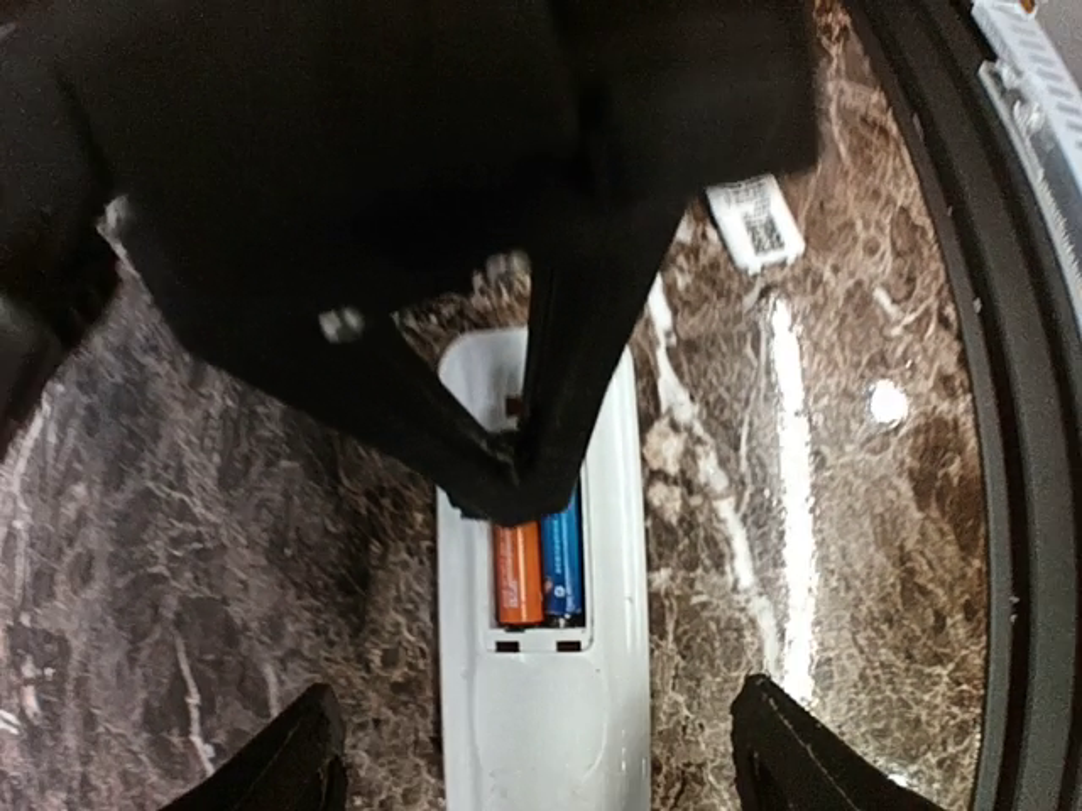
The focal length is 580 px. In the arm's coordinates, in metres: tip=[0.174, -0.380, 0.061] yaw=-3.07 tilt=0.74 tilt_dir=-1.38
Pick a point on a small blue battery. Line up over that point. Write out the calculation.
Small blue battery: pixel (562, 531)
Spot straight below the gripper: (553, 690)
Error right in the image: about 0.004 m
Error up in the image: about 0.035 m
Image right, in the arm's axes = (cos(yaw), sin(yaw)) = (cos(-3.07), sin(-3.07)) = (-0.997, -0.072)
Image up, in the arm's axes = (-sin(yaw), cos(yaw)) = (0.072, -0.997)
Move = error right * image right + error up * image up = 0.004 * (-0.997, -0.072) + 0.035 * (0.072, -0.997) = (-0.001, -0.035) m
Target = tip + move = (0.174, -0.380) + (-0.001, -0.035) = (0.173, -0.415) m
Length of the move = sqrt((-0.001)^2 + (-0.035)^2) = 0.035 m
Already lined up (within 0.02 m)? 0.035 >= 0.02, so no
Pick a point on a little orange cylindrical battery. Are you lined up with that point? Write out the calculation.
Little orange cylindrical battery: pixel (516, 544)
Spot straight below the gripper: (553, 690)
Error right in the image: about -0.007 m
Error up in the image: about 0.033 m
Image right, in the arm's axes = (cos(yaw), sin(yaw)) = (cos(-3.07), sin(-3.07)) = (-0.997, -0.072)
Image up, in the arm's axes = (-sin(yaw), cos(yaw)) = (0.072, -0.997)
Move = error right * image right + error up * image up = -0.007 * (-0.997, -0.072) + 0.033 * (0.072, -0.997) = (0.009, -0.032) m
Target = tip + move = (0.174, -0.380) + (0.009, -0.032) = (0.183, -0.412) m
Length of the move = sqrt(0.009^2 + (-0.032)^2) = 0.033 m
Lined up (within 0.02 m)? 0.033 >= 0.02, so no
